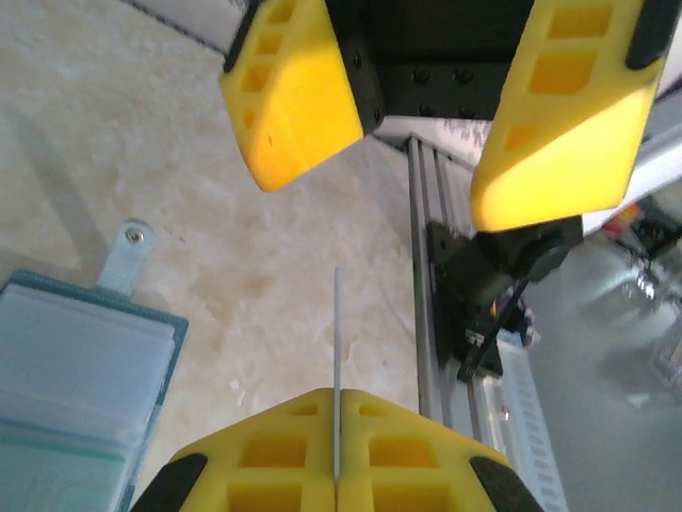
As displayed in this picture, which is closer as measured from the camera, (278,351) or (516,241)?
(278,351)

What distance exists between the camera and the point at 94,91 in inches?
15.06

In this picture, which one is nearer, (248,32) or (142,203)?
(248,32)

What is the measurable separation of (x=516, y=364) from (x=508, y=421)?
75 mm

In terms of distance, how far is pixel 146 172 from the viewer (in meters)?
0.35

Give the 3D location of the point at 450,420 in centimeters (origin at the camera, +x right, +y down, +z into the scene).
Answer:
(9.3, 12.9, 33.5)

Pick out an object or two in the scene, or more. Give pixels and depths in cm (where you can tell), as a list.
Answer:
- card (337, 352)
- aluminium rail (426, 277): 43.3 cm

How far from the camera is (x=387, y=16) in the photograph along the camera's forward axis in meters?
0.15

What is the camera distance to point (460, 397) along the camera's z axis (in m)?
0.35

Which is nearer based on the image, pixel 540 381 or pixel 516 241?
pixel 516 241

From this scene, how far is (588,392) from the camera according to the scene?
17.69 inches

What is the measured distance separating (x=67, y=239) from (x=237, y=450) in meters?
0.27

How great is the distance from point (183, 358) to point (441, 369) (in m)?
0.22

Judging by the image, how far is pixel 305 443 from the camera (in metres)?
0.07

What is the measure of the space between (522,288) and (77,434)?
35.3cm

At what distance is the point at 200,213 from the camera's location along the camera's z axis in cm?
34.9

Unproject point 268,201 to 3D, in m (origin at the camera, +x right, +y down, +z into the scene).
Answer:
(-0.063, -0.056, 0.400)

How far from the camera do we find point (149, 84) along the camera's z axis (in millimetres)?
429
